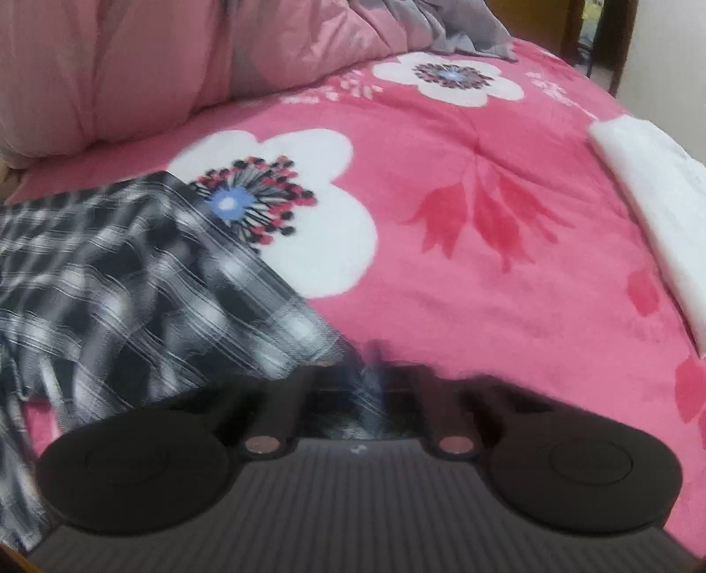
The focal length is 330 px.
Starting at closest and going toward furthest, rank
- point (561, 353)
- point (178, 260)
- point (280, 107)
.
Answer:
1. point (561, 353)
2. point (178, 260)
3. point (280, 107)

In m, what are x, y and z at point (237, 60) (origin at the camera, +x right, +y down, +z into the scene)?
(-0.135, -0.246, 0.286)

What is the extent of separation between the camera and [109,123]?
25.7cm

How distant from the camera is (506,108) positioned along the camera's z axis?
34.2 centimetres

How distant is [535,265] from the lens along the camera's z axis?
18.2cm

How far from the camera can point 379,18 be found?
1.287 ft

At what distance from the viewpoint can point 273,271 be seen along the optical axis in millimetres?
185

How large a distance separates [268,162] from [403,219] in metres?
0.134

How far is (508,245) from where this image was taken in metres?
0.193

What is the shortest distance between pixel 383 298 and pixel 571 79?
71.6 centimetres

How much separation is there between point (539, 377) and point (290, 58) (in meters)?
0.391

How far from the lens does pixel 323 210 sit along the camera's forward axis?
8.57 inches

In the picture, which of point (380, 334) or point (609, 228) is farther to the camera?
point (609, 228)

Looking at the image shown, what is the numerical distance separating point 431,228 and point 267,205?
0.374 ft

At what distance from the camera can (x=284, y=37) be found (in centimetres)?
29.1

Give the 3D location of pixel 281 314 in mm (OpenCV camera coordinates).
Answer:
(-40, 15, 166)

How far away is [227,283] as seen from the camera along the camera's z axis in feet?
0.589

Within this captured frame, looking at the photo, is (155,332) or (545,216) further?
(545,216)

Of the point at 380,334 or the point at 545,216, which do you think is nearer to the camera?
the point at 380,334

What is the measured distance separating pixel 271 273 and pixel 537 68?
27.49 inches

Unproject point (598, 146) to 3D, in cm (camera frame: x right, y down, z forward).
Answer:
(26.6, -15.4, 27.5)

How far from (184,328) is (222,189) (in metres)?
0.129

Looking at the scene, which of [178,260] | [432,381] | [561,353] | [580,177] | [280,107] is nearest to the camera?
[432,381]
